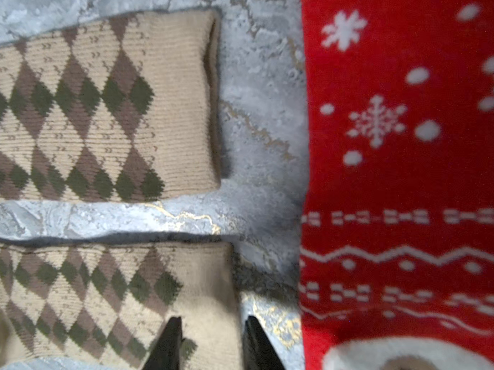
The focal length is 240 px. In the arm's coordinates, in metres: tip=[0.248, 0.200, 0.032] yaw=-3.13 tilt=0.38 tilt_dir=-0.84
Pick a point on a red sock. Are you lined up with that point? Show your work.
Red sock: pixel (420, 170)
Going straight down, the gripper lands at: (229, 301)
Error right in the image ≈ 0.067 m
Error up in the image ≈ 0.061 m
Image right, in the arm's axes = (cos(yaw), sin(yaw)) = (cos(-3.13), sin(-3.13)) = (-1.000, -0.012)
Image up, in the arm's axes = (-sin(yaw), cos(yaw)) = (0.012, -1.000)
Move = error right × image right + error up × image up = 0.067 × (-1.000, -0.012) + 0.061 × (0.012, -1.000) = (-0.066, -0.062) m
New position = tip + move = (0.248, 0.200) + (-0.066, -0.062) = (0.182, 0.138) m
Length of the move = √((-0.066)² + (-0.062)²) = 0.091 m
Lined up (within 0.02 m)? 0.091 ≥ 0.02, so no
